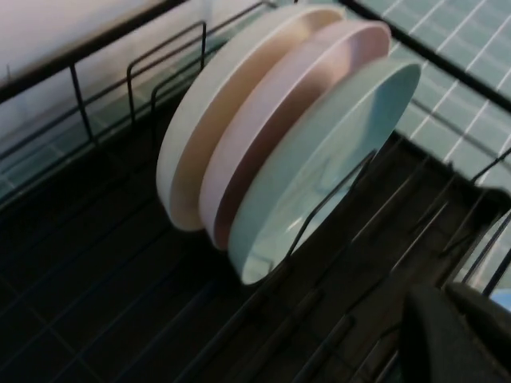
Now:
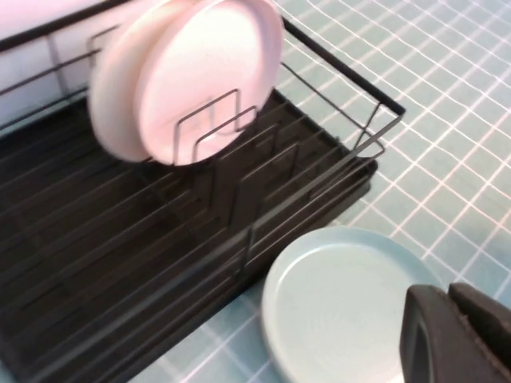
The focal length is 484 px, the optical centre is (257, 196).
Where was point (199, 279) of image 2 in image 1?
out of view
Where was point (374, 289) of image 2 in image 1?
out of view
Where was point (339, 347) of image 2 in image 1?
out of view
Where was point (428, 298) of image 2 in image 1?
on the gripper
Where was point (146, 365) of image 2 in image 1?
out of view
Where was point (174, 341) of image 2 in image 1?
out of view
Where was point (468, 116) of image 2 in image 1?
out of view
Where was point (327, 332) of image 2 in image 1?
out of view
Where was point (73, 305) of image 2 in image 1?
out of view
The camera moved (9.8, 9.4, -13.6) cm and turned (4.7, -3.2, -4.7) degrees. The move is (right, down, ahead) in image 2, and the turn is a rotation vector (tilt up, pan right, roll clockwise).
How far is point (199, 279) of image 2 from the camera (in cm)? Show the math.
Same point in image 1: out of view, so can't triangulate
Depth by eye ~ 48.4 cm
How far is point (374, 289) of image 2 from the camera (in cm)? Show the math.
Same point in image 1: out of view, so can't triangulate
Depth by eye ~ 51.1 cm
